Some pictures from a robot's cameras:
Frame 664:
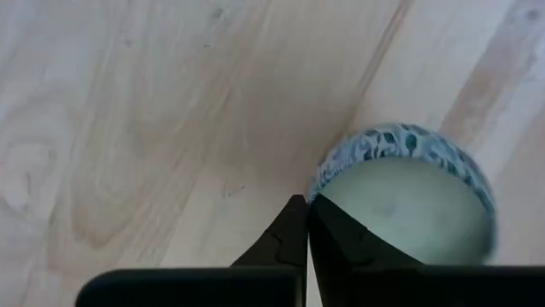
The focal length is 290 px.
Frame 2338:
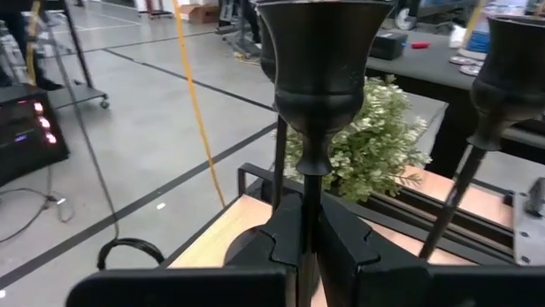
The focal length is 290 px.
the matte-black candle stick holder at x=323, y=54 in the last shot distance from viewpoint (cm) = 6.7
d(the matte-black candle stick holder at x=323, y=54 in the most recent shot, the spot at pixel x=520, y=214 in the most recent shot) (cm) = 53.2
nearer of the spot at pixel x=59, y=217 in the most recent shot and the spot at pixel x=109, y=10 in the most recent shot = spot at pixel x=59, y=217 in the most recent shot
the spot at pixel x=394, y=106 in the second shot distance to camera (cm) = 32.6
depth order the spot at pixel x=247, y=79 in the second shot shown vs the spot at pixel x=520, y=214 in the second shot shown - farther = spot at pixel x=247, y=79 in the second shot shown
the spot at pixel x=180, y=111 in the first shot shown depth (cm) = 10.6
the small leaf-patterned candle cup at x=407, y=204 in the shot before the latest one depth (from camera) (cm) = 11.9
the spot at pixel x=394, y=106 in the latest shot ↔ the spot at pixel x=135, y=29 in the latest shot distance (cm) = 591.4
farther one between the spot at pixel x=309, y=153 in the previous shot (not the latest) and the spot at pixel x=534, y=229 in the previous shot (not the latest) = spot at pixel x=534, y=229 in the previous shot (not the latest)
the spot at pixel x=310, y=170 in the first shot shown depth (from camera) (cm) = 12.1
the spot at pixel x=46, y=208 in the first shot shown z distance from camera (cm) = 11.0
